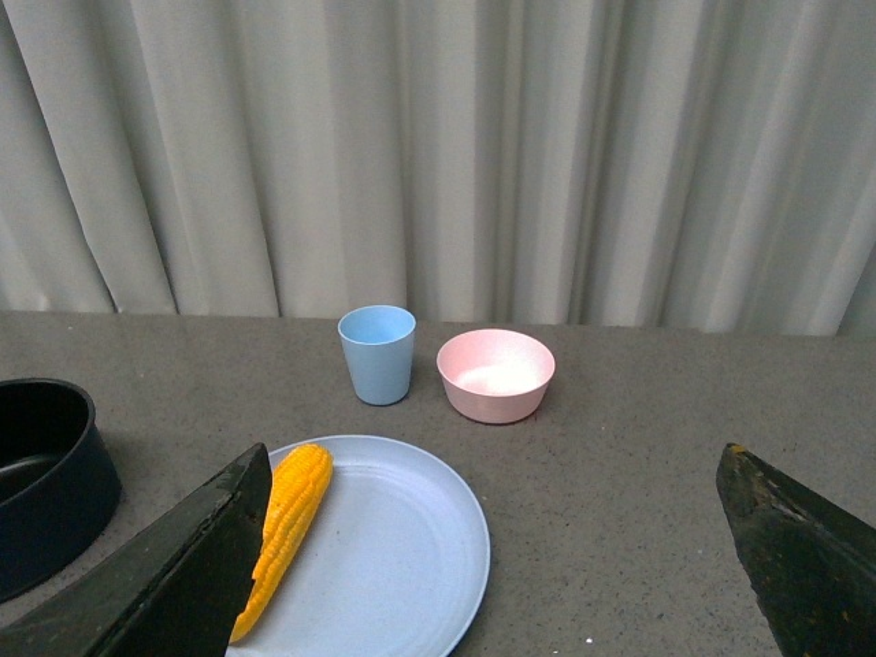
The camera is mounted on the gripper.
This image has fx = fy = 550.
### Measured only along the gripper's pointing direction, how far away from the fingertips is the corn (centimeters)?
23.4 cm

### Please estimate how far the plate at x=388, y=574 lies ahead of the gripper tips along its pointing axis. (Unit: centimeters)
17.7 cm

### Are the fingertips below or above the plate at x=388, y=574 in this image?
above

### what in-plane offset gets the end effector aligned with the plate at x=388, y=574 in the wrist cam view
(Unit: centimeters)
left 4.5 cm, then down 27.6 cm

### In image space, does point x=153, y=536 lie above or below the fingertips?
below

